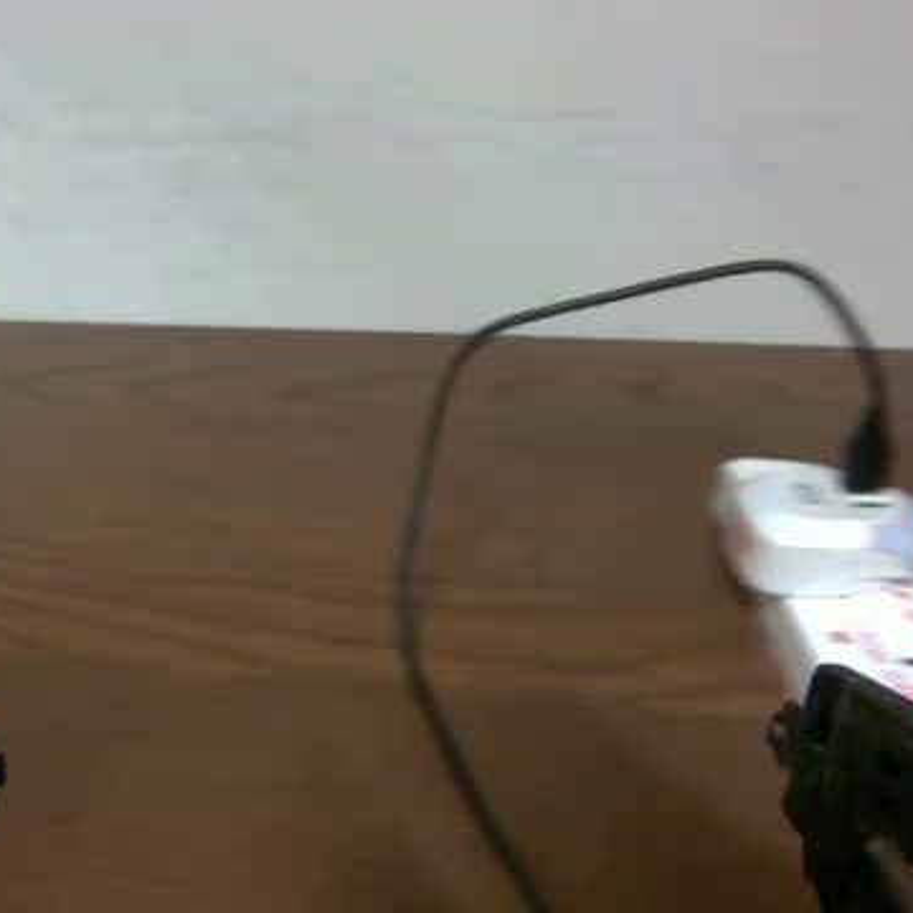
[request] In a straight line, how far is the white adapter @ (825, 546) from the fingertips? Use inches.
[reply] ~10.8 inches.
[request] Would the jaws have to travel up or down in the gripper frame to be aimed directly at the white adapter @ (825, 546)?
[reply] Down.
